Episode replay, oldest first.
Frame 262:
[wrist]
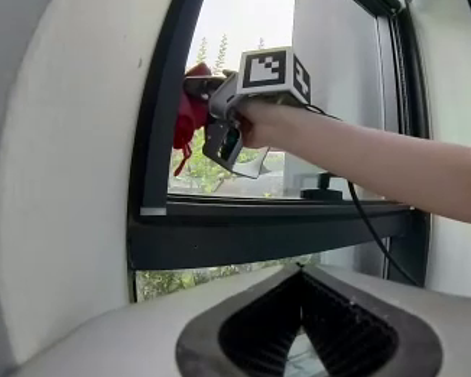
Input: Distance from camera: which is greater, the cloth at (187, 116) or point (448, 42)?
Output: point (448, 42)
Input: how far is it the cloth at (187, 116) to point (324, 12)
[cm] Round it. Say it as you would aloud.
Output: sixty-one centimetres
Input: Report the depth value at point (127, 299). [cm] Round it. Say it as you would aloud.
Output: twenty-three centimetres
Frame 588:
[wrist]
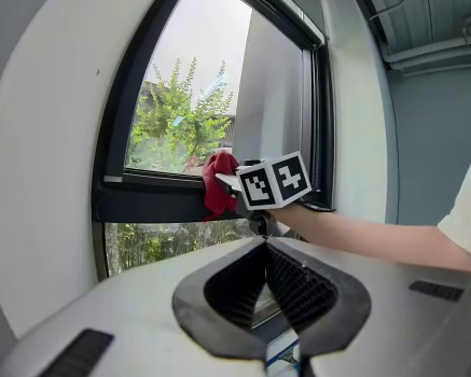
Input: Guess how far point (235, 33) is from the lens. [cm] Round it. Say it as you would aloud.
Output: forty-four centimetres
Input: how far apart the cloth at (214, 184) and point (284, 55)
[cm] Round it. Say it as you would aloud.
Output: seventy-five centimetres
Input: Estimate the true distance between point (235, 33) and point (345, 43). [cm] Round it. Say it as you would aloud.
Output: fifty-eight centimetres
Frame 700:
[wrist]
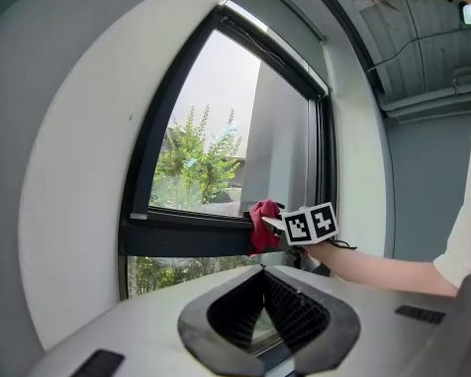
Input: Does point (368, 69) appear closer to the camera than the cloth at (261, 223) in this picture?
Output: no
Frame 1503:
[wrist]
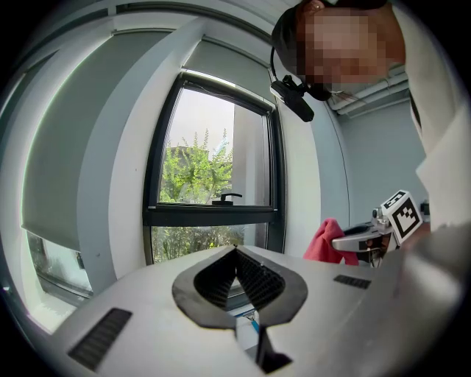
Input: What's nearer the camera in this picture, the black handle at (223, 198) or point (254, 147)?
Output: the black handle at (223, 198)
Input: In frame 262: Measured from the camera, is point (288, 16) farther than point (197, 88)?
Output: yes
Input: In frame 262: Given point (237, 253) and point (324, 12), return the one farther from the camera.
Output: point (324, 12)
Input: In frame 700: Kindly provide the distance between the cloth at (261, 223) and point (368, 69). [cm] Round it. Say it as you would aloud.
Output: one hundred ninety-nine centimetres
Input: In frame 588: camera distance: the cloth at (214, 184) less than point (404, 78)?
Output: yes
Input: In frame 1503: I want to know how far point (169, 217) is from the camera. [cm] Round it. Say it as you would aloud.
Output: forty-three centimetres
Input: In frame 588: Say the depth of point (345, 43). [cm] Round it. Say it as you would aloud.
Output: forty-nine centimetres
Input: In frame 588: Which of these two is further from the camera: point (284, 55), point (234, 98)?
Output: point (284, 55)
